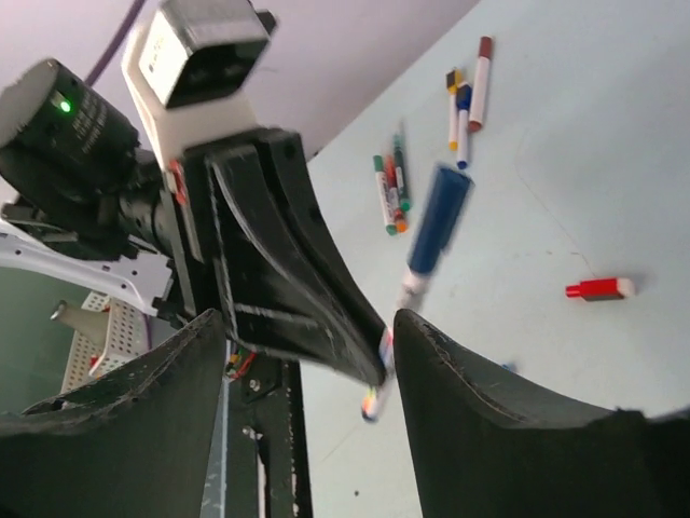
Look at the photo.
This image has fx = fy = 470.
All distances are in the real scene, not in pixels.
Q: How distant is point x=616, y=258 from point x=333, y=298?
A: Roughly 9 in.
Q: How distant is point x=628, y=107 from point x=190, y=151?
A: Roughly 14 in.
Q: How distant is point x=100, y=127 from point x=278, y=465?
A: Roughly 15 in.
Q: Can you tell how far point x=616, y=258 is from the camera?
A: Roughly 13 in.
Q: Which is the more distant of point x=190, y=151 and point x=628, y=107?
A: Point x=628, y=107.
